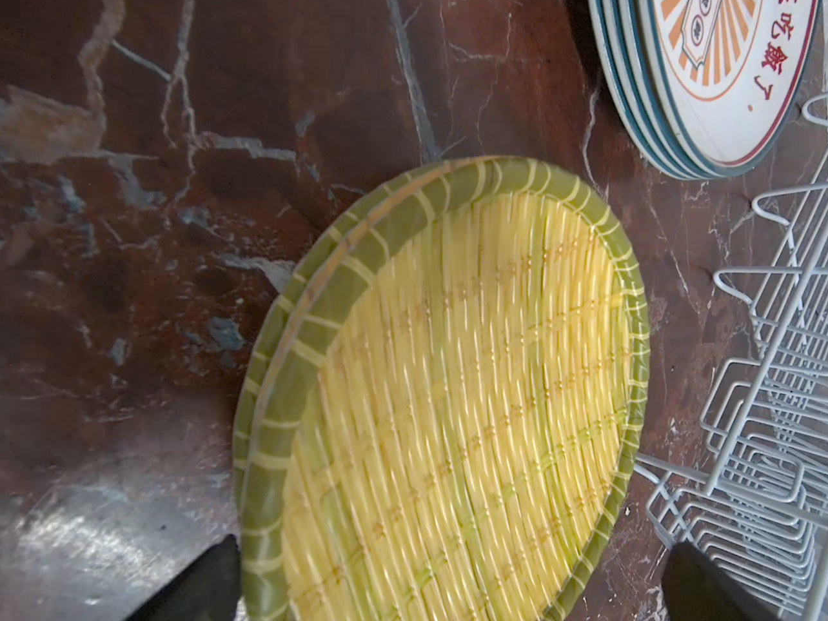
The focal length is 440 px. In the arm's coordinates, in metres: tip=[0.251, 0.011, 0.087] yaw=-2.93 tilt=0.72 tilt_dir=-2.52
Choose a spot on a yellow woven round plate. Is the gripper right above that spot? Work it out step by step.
Yellow woven round plate: pixel (438, 422)
Spot straight below the gripper: (355, 474)
Gap right in the picture ≈ 0.033 m
Gap up in the picture ≈ 0.005 m
Picture right, in the arm's axes = (cos(yaw), sin(yaw)) = (cos(-2.93), sin(-2.93)) = (-0.978, -0.210)
Picture up, in the arm's axes = (-sin(yaw), cos(yaw)) = (0.210, -0.978)
Move = gap right * picture right + gap up * picture up = 0.033 * (-0.978, -0.210) + 0.005 * (0.210, -0.978) = (-0.031, -0.012) m
Goal = tip + move = (0.251, 0.011) + (-0.031, -0.012) = (0.220, -0.001) m
Length of the move = sqrt((-0.031)^2 + (-0.012)^2) = 0.033 m
Lined up (within 0.02 m)? 0.033 >= 0.02, so no
